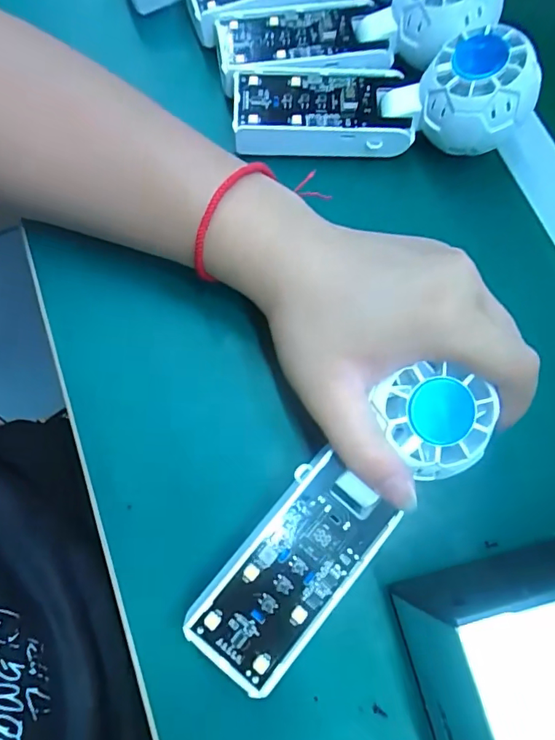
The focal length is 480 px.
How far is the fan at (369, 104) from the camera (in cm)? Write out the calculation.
Endpoints: (234, 138), (542, 79)
Real span: about 18.5 cm
Span in the image = sqrt((542 - 234)^2 + (138 - 79)^2) = 314 px
Distance from the camera = focal length * real span / span in the image = 480 * 18.5 / 314 = 28.3 cm
